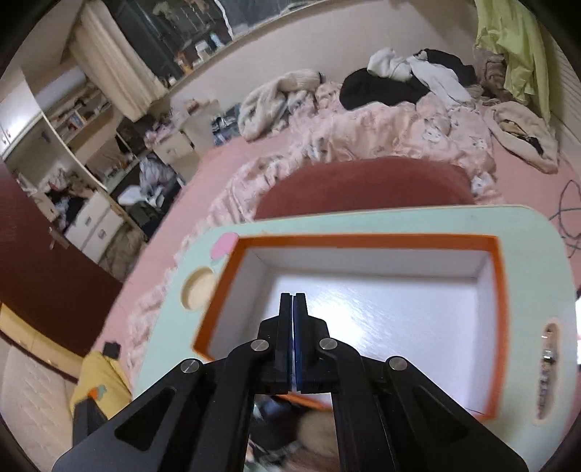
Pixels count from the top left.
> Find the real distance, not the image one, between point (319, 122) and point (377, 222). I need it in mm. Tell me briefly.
From point (319, 122) to point (377, 222) it is 387 mm.
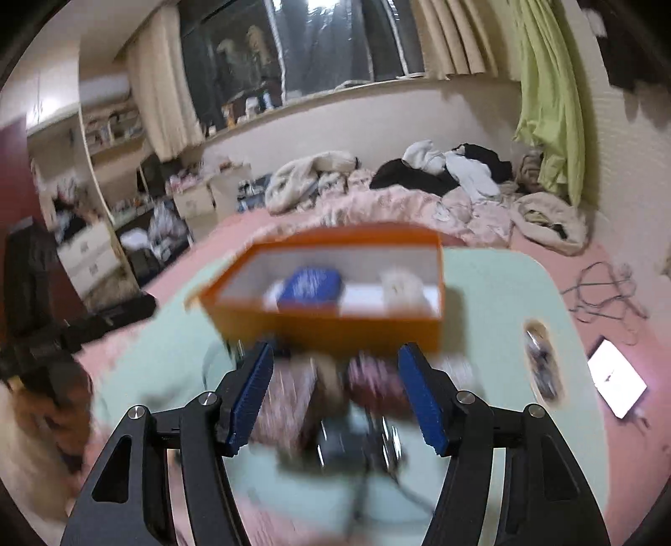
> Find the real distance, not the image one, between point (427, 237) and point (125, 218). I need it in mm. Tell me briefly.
From point (427, 237) to point (125, 218) it is 2078 mm.
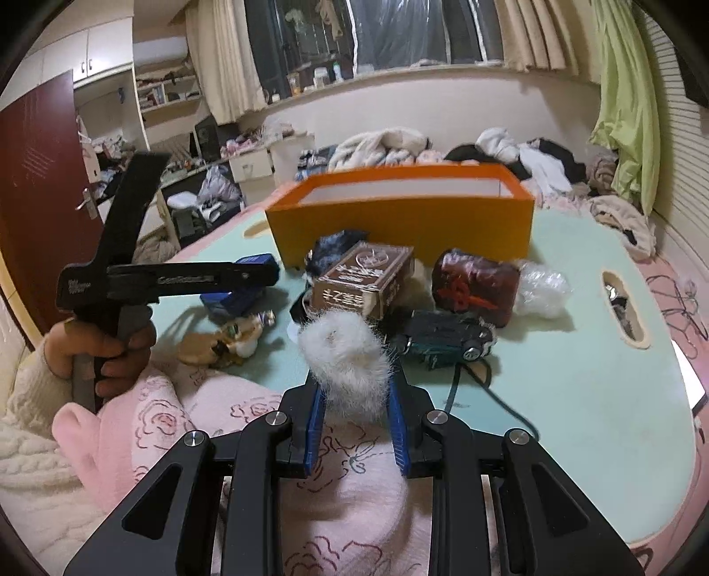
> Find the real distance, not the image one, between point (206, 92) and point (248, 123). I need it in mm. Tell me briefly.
From point (206, 92) to point (248, 123) it is 477 mm.
